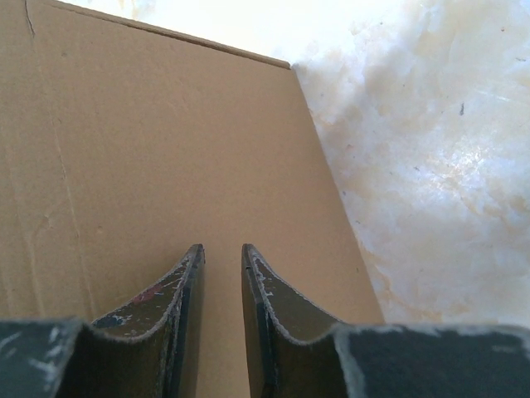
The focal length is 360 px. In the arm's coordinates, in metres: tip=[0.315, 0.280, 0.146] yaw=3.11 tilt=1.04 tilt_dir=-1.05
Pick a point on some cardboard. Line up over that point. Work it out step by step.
Cardboard: pixel (101, 140)
Spot straight below the gripper: (339, 227)
Error right in the picture ~ -0.039 m
Error up in the picture ~ 0.046 m
Picture right, in the arm's axes = (cos(yaw), sin(yaw)) = (cos(3.11), sin(3.11)) = (-1.000, 0.032)
Picture up, in the arm's axes = (-sin(yaw), cos(yaw)) = (-0.032, -1.000)
Move = error right * picture right + error up * picture up = -0.039 * (-1.000, 0.032) + 0.046 * (-0.032, -1.000) = (0.038, -0.047) m
Goal = tip + move = (0.315, 0.280) + (0.038, -0.047) = (0.353, 0.233) m
Distance to move = sqrt(0.038**2 + (-0.047)**2) = 0.060 m
Lined up already (within 0.02 m)? 0.060 >= 0.02, so no
